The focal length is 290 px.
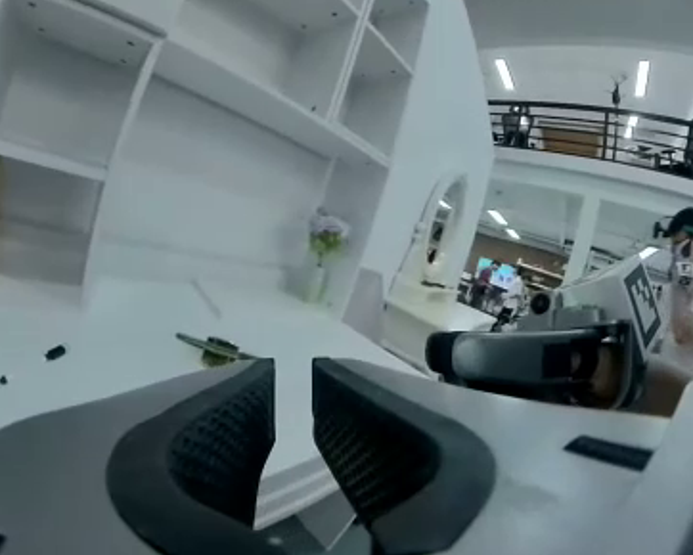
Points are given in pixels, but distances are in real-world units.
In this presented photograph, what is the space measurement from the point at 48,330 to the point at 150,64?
1.569ft

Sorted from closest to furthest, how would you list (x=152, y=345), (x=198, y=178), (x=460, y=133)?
1. (x=152, y=345)
2. (x=198, y=178)
3. (x=460, y=133)

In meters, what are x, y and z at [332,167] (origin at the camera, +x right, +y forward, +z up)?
(-0.048, 1.051, 0.420)

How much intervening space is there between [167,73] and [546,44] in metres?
5.450

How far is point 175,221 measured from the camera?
0.694m

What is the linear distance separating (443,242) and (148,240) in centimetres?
201.7

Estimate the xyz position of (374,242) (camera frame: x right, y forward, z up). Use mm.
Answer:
(141, 1447, 175)

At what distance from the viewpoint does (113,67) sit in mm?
420

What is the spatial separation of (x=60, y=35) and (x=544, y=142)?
6399 mm

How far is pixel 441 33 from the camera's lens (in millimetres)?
1344

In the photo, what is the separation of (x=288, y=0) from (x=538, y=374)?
949 millimetres

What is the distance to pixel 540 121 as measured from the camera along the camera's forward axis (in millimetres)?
4556

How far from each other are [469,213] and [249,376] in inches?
104.70

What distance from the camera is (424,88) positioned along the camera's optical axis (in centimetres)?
136.3

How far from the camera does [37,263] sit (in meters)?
0.427

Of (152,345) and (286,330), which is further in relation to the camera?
(286,330)

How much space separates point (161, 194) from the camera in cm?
63.9

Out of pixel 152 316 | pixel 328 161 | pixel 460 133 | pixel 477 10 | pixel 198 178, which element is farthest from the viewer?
pixel 477 10

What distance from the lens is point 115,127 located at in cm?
48.5

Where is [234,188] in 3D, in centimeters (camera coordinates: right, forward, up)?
(-33.6, 79.6, 26.5)

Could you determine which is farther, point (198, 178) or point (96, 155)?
point (198, 178)

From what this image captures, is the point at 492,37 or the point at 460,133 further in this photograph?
the point at 492,37

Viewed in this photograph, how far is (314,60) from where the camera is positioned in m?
0.686
